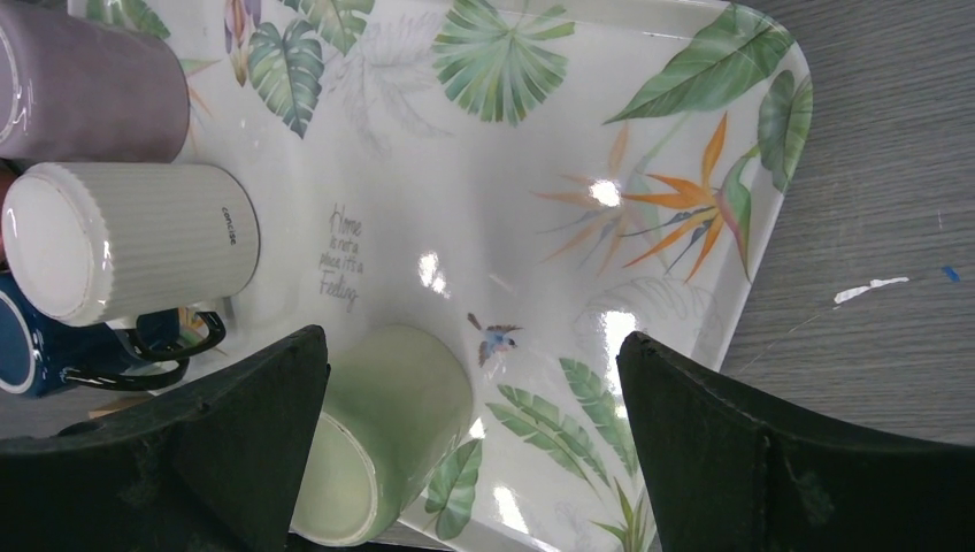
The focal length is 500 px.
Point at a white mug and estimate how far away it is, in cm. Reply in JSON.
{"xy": [130, 235], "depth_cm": 24.5}
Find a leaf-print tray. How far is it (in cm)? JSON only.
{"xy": [513, 161], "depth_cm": 25.3}
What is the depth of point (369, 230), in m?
0.289
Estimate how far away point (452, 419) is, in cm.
26.5
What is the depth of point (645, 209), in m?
0.235
